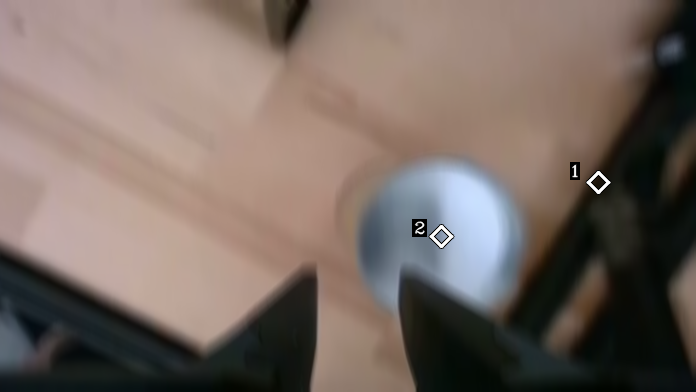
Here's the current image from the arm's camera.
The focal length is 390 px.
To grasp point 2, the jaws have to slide right.
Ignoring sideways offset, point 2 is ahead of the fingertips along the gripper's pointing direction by 4.1 cm.
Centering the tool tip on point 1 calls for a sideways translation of 15.8 cm right.
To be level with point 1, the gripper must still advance 14.0 cm.
